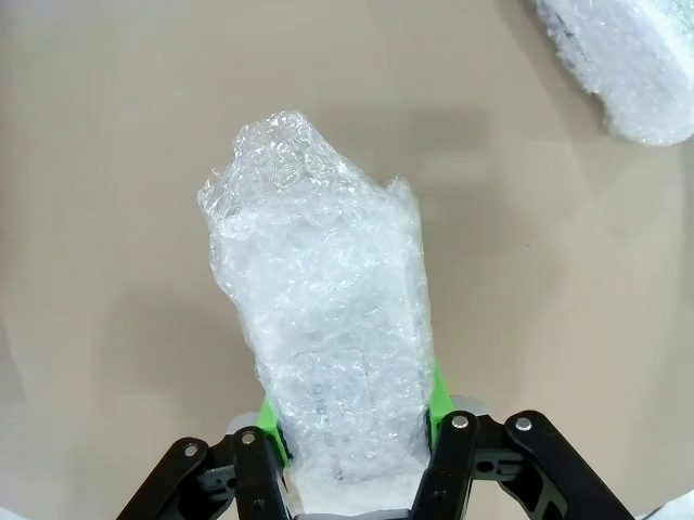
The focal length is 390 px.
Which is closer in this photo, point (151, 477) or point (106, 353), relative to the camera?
point (151, 477)

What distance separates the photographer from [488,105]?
0.168 metres

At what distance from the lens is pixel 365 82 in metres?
0.168

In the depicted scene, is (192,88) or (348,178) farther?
(192,88)

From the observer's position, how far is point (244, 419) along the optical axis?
0.117 m

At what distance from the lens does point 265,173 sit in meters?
0.097

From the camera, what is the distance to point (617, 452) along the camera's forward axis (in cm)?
21.2

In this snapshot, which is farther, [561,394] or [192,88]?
[561,394]

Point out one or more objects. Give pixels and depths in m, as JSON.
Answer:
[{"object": "long wrapped clock", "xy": [325, 325], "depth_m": 0.105}]

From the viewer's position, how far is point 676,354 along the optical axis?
19.5 centimetres

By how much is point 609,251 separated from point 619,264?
0.036 feet

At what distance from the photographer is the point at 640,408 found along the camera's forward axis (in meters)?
0.204

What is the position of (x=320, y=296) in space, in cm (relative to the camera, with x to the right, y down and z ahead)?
(-0.8, 0.8, 10.4)

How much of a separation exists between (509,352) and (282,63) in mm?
185

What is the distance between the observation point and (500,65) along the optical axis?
0.164 m

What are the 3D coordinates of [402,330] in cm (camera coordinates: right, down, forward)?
(1.5, 1.8, 10.7)

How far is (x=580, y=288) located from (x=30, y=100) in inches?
13.42

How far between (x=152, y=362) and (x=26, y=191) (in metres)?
0.135
